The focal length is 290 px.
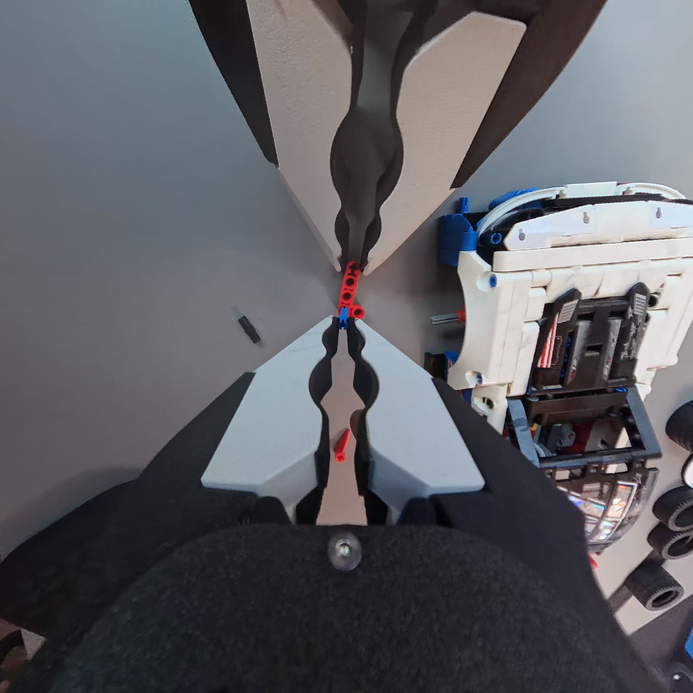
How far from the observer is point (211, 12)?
0.068m

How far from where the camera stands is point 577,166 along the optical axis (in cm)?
15.2

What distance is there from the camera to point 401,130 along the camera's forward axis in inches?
3.37

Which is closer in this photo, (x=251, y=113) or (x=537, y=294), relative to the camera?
(x=251, y=113)

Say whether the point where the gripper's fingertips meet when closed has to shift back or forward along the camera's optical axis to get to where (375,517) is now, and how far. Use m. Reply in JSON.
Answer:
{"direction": "forward", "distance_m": 0.079}

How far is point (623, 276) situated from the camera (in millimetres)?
128

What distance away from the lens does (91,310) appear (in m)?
0.155

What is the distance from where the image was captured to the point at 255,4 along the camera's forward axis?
0.066m

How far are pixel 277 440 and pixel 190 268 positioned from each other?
12.1 centimetres

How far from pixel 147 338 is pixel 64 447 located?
9.8cm

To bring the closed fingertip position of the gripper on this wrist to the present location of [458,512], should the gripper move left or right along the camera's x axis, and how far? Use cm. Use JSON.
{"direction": "right", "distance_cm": 2.3}

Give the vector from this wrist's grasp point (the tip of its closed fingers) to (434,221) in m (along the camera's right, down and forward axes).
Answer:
(0.047, -0.053, 0.003)

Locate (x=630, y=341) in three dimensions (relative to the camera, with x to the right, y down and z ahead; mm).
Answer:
(135, -2, 139)

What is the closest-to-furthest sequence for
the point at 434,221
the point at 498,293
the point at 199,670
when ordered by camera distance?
1. the point at 199,670
2. the point at 498,293
3. the point at 434,221

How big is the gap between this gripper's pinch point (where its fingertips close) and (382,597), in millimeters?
121

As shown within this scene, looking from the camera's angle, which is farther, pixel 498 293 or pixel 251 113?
pixel 498 293

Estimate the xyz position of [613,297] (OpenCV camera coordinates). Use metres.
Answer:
(0.122, -0.022, 0.133)

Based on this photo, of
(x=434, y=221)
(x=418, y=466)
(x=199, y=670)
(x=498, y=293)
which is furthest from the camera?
(x=434, y=221)

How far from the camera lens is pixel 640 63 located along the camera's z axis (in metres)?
0.137

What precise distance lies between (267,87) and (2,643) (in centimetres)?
128.1

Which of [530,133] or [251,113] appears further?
[530,133]

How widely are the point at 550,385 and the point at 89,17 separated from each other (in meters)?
0.251

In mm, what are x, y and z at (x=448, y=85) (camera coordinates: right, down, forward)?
(26, -68, 75)

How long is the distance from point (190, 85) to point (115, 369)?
0.488 feet

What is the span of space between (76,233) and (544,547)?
21.0 cm

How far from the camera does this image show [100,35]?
0.115 m

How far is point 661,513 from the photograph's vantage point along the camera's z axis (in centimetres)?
26.5
